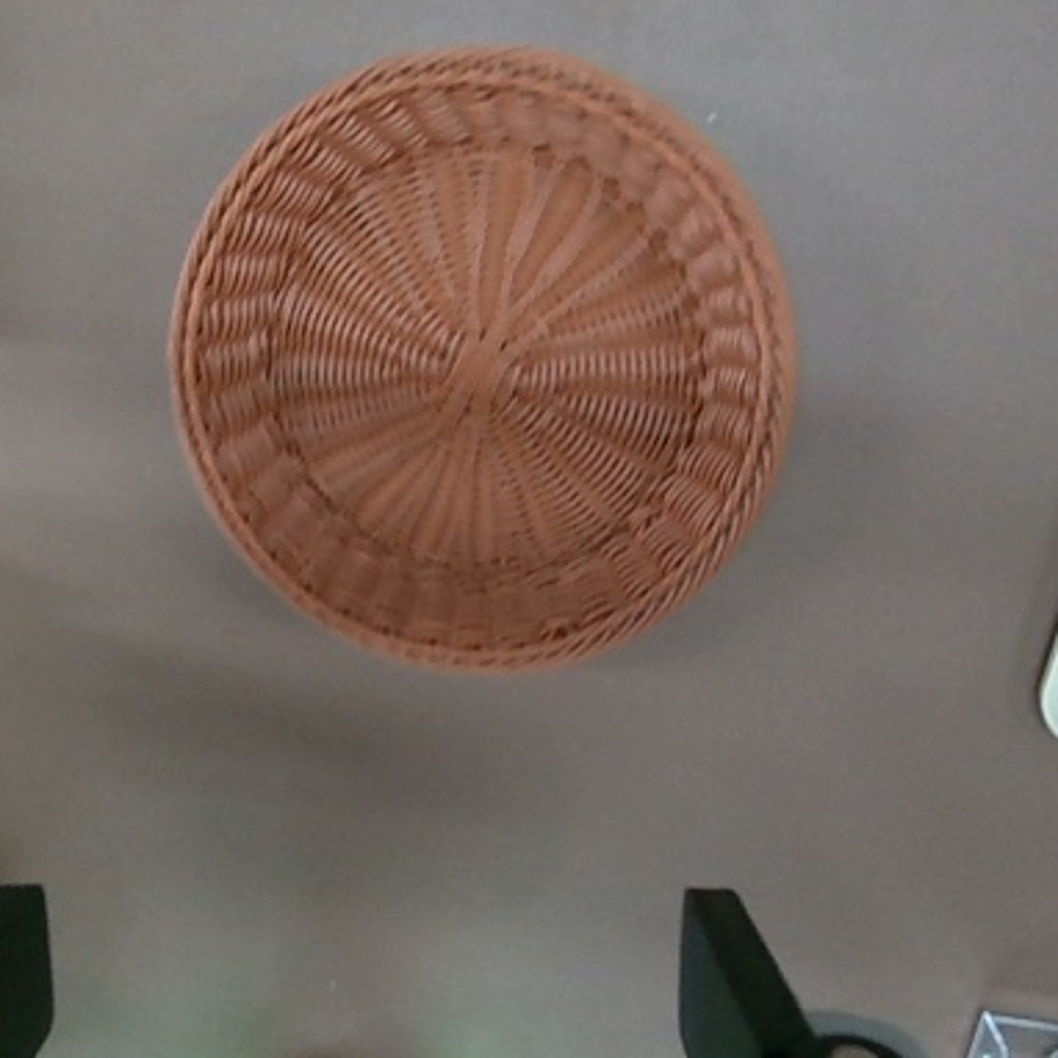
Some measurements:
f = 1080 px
[request] From where this photo was taken, how far away is the basket (centimetres)? Use a full sentence.
[reply] The camera's distance to the basket comes out to 54.3 cm.
[request] Can the hand, opened 60 cm, get around the basket? Answer yes or no.
[reply] yes
